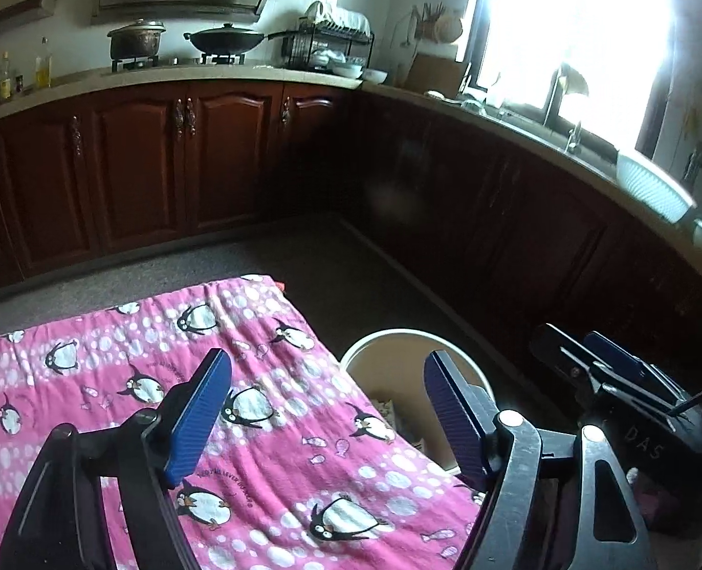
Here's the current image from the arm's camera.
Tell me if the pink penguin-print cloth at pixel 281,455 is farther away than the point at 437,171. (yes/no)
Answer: no
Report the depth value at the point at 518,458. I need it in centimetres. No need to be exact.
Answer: It's 6 centimetres away.
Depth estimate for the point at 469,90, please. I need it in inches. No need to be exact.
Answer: Around 55 inches.
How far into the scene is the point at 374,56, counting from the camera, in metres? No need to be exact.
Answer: It's roughly 1.73 metres from the lens.
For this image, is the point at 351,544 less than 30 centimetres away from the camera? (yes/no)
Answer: yes
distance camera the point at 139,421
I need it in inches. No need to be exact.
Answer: Roughly 3 inches from the viewpoint.
